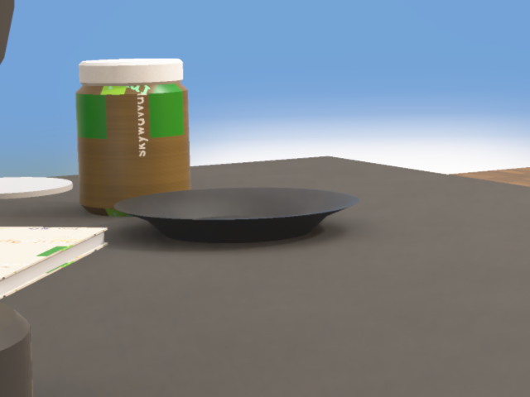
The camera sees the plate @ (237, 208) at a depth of 88.9 cm.
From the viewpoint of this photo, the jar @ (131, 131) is 90.5 cm away.
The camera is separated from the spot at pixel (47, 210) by 95.7 cm.
